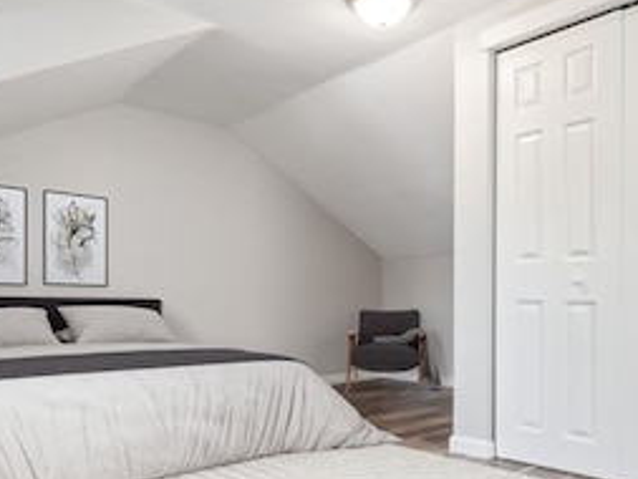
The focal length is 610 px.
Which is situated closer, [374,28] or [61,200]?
[374,28]

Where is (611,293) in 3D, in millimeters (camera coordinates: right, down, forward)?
(1275, 250, 2568)

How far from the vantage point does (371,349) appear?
217 inches

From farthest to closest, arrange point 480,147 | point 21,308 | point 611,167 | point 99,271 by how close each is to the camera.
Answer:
1. point 99,271
2. point 21,308
3. point 480,147
4. point 611,167

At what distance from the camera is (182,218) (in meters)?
5.31

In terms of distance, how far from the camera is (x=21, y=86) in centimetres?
335

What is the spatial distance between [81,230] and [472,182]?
299cm

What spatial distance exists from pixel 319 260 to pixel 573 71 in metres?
3.65

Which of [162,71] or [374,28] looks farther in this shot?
[162,71]

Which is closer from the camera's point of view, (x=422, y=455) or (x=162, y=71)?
(x=422, y=455)

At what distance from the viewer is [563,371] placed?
8.88ft

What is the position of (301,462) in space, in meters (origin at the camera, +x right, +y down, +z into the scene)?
(-0.08, 1.08, 2.79)

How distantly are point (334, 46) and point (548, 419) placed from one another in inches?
98.5

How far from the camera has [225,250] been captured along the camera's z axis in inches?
218

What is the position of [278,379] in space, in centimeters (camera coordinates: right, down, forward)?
(-20, 73, 305)

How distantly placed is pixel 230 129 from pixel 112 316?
2165mm

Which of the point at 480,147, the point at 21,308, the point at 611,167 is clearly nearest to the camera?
the point at 611,167

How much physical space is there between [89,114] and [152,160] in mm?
571

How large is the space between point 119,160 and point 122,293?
105 cm

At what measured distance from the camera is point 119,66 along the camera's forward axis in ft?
12.4

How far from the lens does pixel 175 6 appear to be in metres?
3.43

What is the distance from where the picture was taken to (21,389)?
234 centimetres

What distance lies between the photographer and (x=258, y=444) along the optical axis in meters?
2.87
